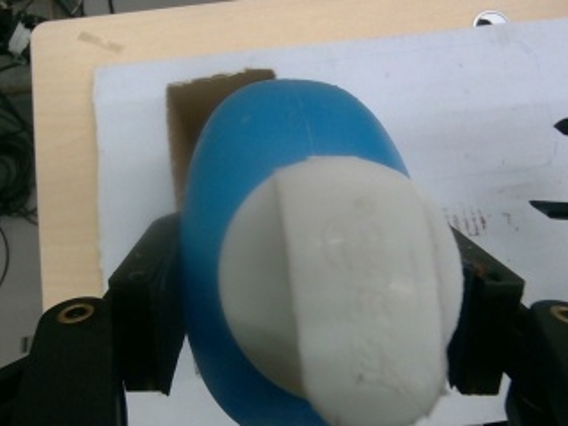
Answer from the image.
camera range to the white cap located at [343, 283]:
5.4cm.
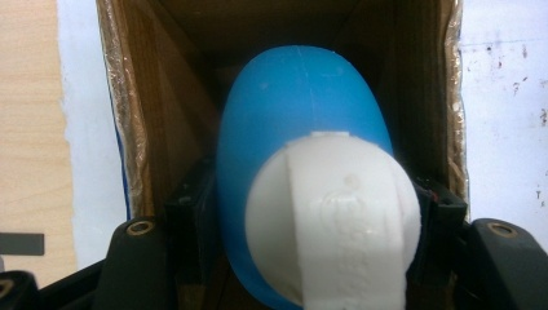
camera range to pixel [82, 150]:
24.7cm.
